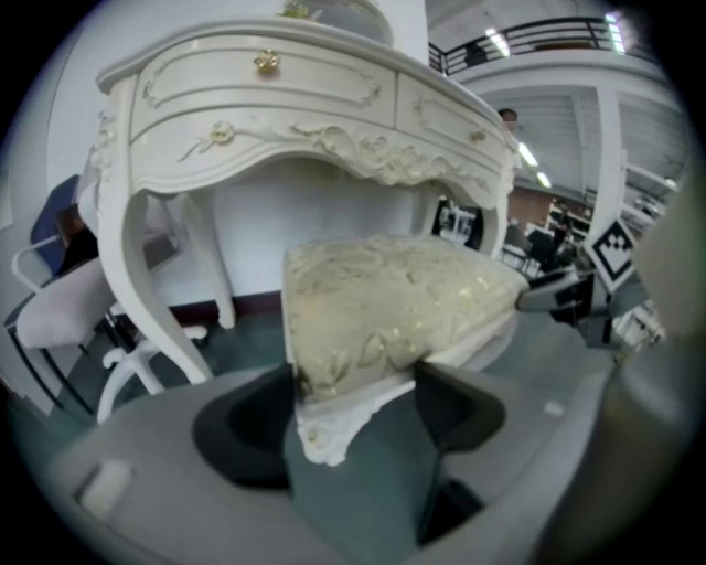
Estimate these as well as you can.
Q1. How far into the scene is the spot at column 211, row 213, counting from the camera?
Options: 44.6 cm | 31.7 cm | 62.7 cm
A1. 44.6 cm

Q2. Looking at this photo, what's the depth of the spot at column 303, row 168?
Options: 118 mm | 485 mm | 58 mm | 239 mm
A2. 485 mm

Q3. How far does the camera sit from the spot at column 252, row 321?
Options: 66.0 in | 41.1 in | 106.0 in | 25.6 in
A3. 25.6 in

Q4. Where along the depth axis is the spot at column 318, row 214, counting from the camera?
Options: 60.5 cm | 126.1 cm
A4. 60.5 cm

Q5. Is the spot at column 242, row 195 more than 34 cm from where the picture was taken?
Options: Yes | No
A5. Yes

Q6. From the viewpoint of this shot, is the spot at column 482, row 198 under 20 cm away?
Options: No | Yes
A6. No

